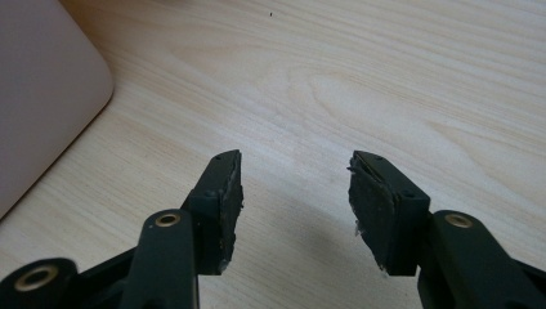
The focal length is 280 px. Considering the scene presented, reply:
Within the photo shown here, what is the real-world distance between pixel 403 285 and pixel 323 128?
81mm

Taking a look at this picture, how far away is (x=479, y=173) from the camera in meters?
0.14

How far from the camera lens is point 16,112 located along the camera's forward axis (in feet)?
0.38

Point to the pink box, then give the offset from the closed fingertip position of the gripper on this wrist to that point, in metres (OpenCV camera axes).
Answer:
[44, 83], offset (-0.108, -0.037, 0.008)

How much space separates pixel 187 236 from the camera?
0.204 feet

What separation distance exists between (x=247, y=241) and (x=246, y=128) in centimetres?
5.9

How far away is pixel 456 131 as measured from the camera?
0.15 m

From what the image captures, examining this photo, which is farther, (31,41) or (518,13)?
(518,13)

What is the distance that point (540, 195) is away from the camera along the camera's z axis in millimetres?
131

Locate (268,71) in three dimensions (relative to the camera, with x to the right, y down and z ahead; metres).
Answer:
(-0.002, -0.049, 0.166)

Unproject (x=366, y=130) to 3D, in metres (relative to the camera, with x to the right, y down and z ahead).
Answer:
(0.050, -0.012, 0.148)

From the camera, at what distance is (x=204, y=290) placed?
11.8 cm

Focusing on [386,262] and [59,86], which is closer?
[386,262]

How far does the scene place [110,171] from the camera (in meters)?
0.14

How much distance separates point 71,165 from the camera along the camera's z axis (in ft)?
0.47

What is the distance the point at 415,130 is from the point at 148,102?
147mm

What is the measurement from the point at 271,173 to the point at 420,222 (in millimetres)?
80

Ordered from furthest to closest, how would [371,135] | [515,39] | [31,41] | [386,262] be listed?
[515,39] → [371,135] → [31,41] → [386,262]
